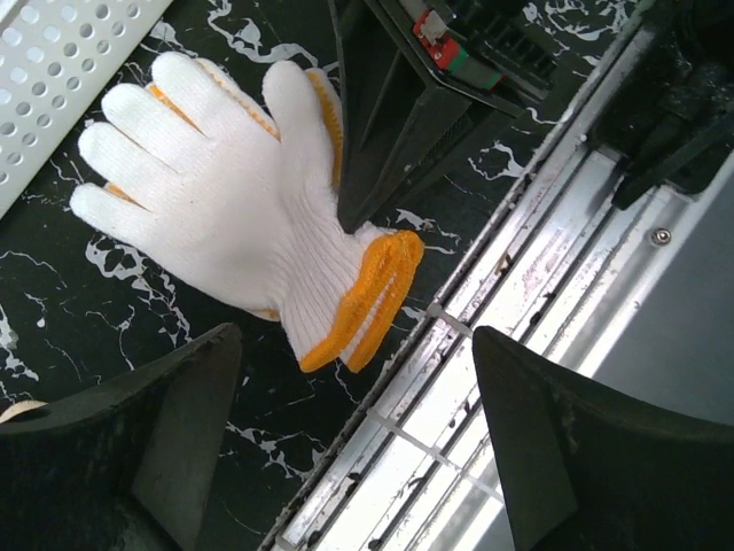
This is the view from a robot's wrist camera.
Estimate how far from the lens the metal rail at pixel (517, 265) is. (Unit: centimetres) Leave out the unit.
26.4

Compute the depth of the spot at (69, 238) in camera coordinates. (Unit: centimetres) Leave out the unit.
29.3

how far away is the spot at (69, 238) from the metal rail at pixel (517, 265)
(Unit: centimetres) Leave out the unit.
28.6

